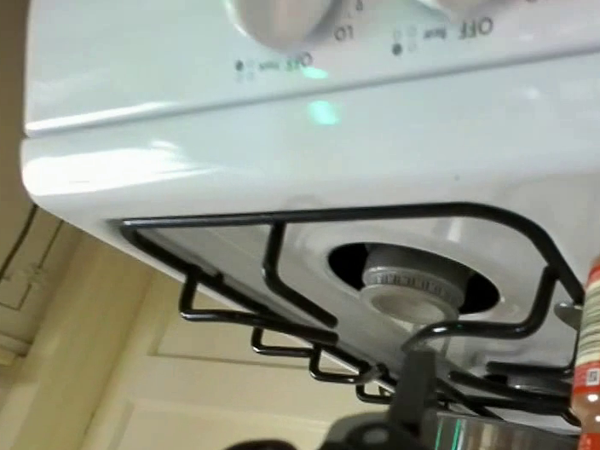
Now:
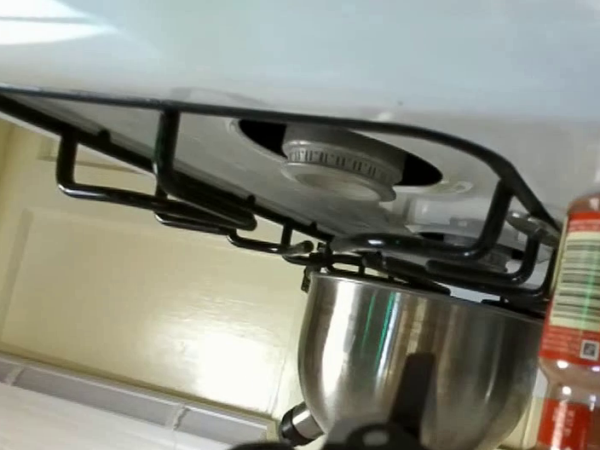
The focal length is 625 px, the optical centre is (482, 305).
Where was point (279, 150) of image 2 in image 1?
[359, 282]
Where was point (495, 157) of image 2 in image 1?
[534, 228]
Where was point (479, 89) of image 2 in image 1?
[515, 153]
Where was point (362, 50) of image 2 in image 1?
[426, 136]
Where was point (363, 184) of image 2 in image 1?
[429, 301]
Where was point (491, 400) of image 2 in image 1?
out of view
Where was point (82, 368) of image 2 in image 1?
out of view
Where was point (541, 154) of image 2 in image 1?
[573, 216]
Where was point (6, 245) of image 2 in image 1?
[107, 435]
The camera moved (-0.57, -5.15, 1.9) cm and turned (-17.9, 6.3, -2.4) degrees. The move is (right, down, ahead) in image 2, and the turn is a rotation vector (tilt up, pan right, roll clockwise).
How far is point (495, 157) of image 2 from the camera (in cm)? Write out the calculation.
Match in image 1: (534, 228)
Lens distortion: small
With the camera's turn undone = (534, 228) rotated by (17.9, -6.3, 2.4) degrees = (474, 16)
Parallax in y = 16 - 157 = -141 px
Pixels from centre = 16 - 305 = -289 px
Depth = (focal length * move down - pixels from centre * move ahead) / parallax = (625 * (-5.15) - (-289) * 1.9) / (-141) = (-3218.75 - (-549.1)) / (-141) = -2669.65 / (-141) = 18.9 cm
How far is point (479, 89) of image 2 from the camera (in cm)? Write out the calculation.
Match in image 1: (515, 153)
Lens distortion: small
With the camera's turn undone = (515, 153) rotated by (17.9, -6.3, 2.4) degrees = (457, -79)
Parallax in y = -79 - 89 = -168 px
Pixels from centre = -79 - 305 = -384 px
Depth = (focal length * move down - pixels from centre * move ahead) / parallax = (625 * (-5.15) - (-384) * 1.9) / (-168) = (-3218.75 - (-729.6)) / (-168) = -2489.15 / (-168) = 14.8 cm
